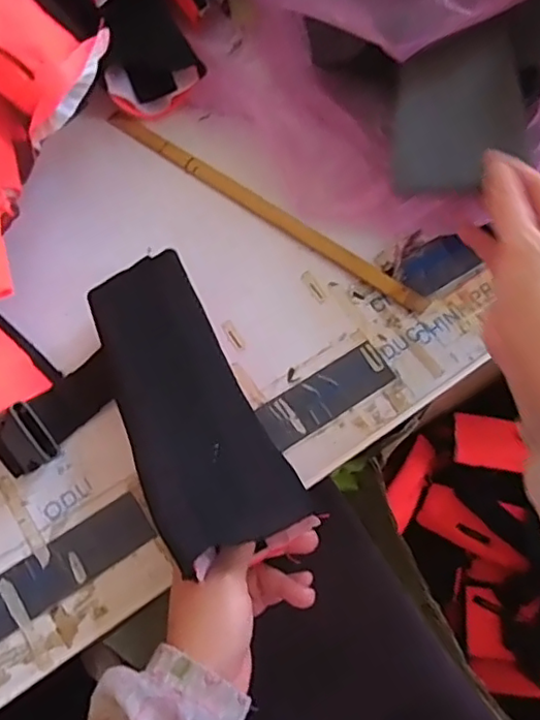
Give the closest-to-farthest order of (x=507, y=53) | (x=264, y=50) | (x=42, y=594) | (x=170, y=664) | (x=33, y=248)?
1. (x=170, y=664)
2. (x=42, y=594)
3. (x=507, y=53)
4. (x=33, y=248)
5. (x=264, y=50)

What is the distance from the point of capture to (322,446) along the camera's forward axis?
0.473 metres

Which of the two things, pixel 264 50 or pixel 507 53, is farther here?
pixel 264 50

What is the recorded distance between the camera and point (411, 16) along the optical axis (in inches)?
18.48

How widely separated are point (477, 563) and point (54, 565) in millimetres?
766

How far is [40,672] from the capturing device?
40.8 centimetres

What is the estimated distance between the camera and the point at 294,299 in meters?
0.520

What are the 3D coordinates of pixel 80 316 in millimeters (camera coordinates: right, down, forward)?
(-158, -36, 502)

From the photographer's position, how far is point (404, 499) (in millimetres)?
999

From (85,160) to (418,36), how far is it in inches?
11.89

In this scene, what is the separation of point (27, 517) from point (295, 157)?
1.208 feet

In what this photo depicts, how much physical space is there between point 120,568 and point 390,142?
1.296ft

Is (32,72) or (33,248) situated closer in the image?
(32,72)

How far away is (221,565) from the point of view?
389 millimetres

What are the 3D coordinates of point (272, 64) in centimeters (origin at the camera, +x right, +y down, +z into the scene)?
(0.2, -28.9, 59.3)

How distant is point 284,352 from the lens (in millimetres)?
504

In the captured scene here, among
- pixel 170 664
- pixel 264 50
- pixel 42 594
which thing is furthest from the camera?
pixel 264 50

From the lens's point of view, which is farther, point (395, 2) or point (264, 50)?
point (264, 50)

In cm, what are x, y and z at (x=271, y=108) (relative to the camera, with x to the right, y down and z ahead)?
(0.1, -22.2, 53.7)

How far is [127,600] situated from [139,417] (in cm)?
12.9

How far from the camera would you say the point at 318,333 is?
51.2 cm

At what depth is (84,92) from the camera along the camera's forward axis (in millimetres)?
458
